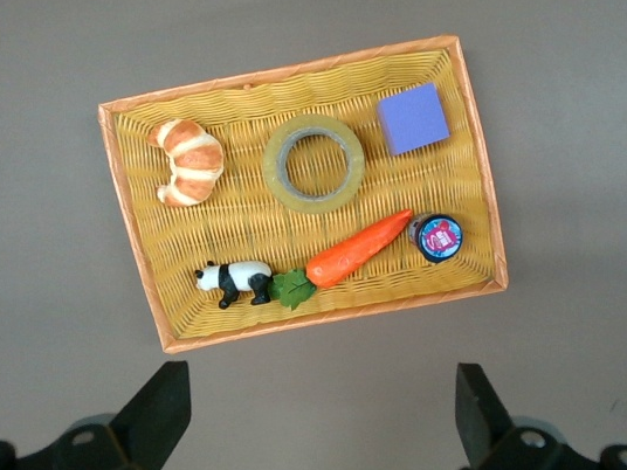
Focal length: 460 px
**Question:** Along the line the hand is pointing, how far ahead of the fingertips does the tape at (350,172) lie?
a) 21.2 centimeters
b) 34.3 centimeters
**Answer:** b) 34.3 centimeters

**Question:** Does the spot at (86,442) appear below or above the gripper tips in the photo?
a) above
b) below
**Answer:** b) below

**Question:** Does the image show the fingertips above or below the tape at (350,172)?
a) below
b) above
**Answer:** a) below

